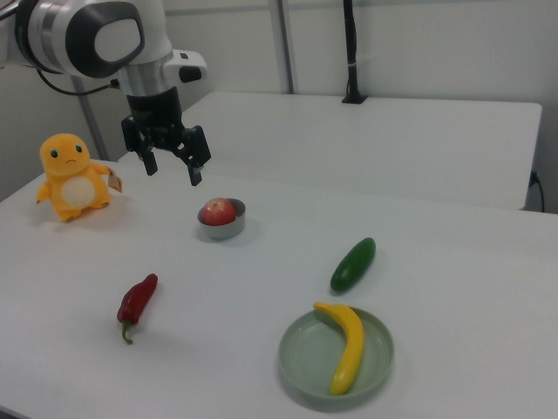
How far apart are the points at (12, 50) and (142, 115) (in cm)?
18.7
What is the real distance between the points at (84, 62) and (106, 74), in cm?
3.9
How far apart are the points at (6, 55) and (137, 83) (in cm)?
16.5
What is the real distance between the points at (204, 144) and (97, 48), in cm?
23.5
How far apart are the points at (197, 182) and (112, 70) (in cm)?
24.5
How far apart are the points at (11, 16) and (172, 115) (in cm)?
24.2
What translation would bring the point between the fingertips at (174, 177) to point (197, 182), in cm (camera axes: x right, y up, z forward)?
4.3, -1.0, -3.0
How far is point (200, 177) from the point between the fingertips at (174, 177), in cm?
5.5
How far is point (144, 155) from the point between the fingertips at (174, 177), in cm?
6.1
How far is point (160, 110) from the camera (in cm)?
78.2
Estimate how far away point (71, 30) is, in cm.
62.2
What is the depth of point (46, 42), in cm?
64.2
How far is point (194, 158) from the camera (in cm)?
82.5
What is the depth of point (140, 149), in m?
0.87
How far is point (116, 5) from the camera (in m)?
0.66
